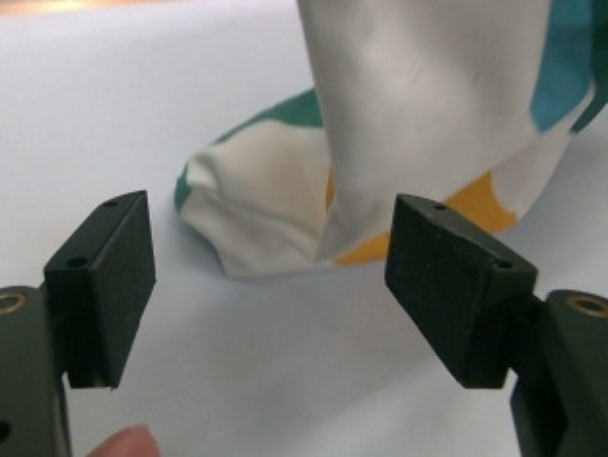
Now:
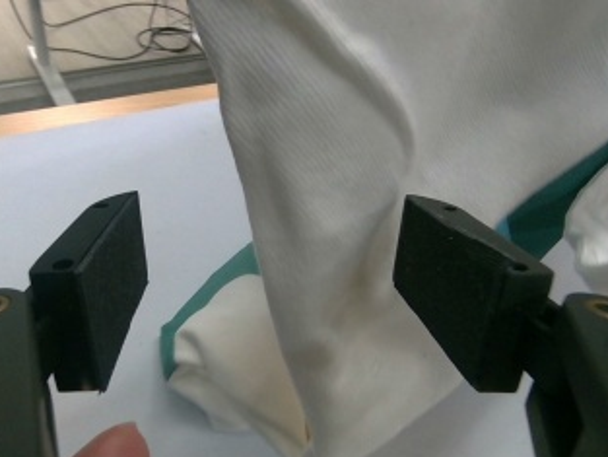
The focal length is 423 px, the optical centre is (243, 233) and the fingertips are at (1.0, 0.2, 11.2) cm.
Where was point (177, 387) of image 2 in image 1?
[190, 220]
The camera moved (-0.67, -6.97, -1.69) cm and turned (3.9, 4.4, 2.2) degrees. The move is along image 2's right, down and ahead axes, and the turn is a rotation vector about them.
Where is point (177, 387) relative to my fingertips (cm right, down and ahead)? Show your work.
Match in image 1: (190, 220)
Lens distortion: small
Corrected for the turn = (190, 220) rotated by (-3.9, -4.4, -2.2) degrees = (157, 252)
Shift in y = 252 − 387 = -135 px
Pixels from centre = 252 − 233 = 19 px
Depth = (focal length × move down − pixels from centre × move ahead) / shift = (423 × (-6.97) − 19 × (-1.69)) / (-135) = (-2948.31 − (-32.11)) / (-135) = -2916.2 / (-135) = 21.6 cm
Right of the camera = (x − centre x) × depth / focal length = (177 − 243) × 21.6 / 423 = -3.4 cm
Down from the camera = (y − centre y) × depth / focal length = (387 − 233) × 21.6 / 423 = 7.9 cm
Offset = (right, down, depth) − fingertips = (-3.4, 7.9, 21.6) − (1.0, 0.2, 11.2) = (-4.4, 7.7, 10.4) cm
If I closed now, would that point be between the fingertips? no
